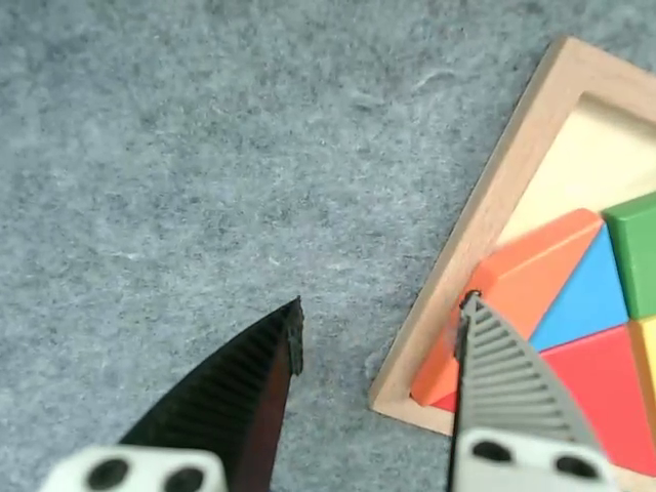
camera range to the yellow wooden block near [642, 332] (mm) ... 140
